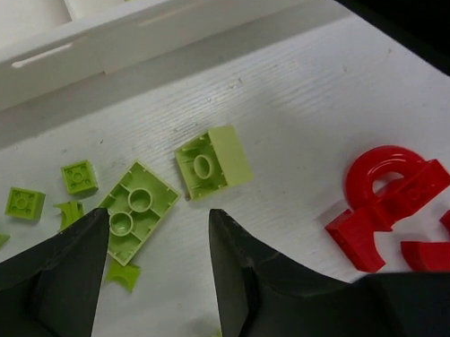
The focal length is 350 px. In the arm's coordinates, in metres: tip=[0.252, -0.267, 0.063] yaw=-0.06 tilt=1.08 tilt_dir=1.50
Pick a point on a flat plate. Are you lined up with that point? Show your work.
Flat plate: pixel (139, 211)
Spot straight below the gripper: (165, 221)
Error right in the image ≈ -0.013 m
Error up in the image ≈ 0.004 m
Image right, in the arm's axes = (cos(yaw), sin(yaw)) = (cos(-0.06), sin(-0.06)) = (0.998, -0.060)
Image up, in the arm's axes = (-sin(yaw), cos(yaw)) = (0.060, 0.998)
Move = error right × image right + error up × image up = -0.013 × (0.998, -0.060) + 0.004 × (0.060, 0.998) = (-0.013, 0.005) m
Goal = tip + move = (0.252, -0.267) + (-0.013, 0.005) = (0.239, -0.262) m
Length of the move = √((-0.013)² + 0.005²) = 0.014 m
Lined up (within 0.02 m)? 0.014 < 0.02, so yes
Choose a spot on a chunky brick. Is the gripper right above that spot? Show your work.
Chunky brick: pixel (212, 162)
Spot straight below the gripper: (165, 221)
Error right in the image ≈ 0.024 m
Error up in the image ≈ 0.030 m
Image right, in the arm's axes = (cos(yaw), sin(yaw)) = (cos(-0.06), sin(-0.06)) = (0.998, -0.060)
Image up, in the arm's axes = (-sin(yaw), cos(yaw)) = (0.060, 0.998)
Move = error right × image right + error up × image up = 0.024 × (0.998, -0.060) + 0.030 × (0.060, 0.998) = (0.026, 0.028) m
Goal = tip + move = (0.252, -0.267) + (0.026, 0.028) = (0.278, -0.239) m
Length of the move = √(0.026² + 0.028²) = 0.038 m
Lined up (within 0.02 m)? 0.038 ≥ 0.02, so no
